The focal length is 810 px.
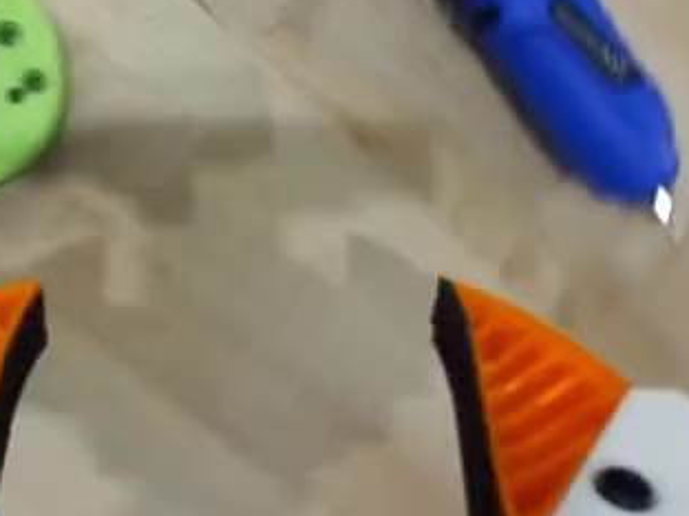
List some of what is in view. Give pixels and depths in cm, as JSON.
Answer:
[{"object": "screwdriver", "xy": [537, 25], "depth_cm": 31.9}]

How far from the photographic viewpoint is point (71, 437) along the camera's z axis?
32.9 cm

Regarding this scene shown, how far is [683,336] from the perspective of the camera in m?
0.411

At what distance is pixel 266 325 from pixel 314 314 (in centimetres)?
2.2

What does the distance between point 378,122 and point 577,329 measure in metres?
0.137

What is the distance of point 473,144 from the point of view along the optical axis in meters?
0.366

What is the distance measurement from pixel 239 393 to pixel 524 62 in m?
0.178

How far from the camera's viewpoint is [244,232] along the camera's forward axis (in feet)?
1.113

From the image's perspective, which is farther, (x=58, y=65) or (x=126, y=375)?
(x=126, y=375)

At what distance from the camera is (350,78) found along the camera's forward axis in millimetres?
345

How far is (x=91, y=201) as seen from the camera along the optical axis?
12.53 inches

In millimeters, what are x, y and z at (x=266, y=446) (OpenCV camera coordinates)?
(-35, 84, 355)

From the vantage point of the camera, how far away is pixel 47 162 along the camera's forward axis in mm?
311

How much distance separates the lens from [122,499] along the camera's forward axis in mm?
339

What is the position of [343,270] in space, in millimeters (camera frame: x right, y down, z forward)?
(-1, 5, 355)

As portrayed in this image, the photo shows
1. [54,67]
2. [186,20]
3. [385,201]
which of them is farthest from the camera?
[385,201]

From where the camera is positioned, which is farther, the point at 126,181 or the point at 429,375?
the point at 429,375

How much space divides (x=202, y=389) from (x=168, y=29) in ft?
0.495
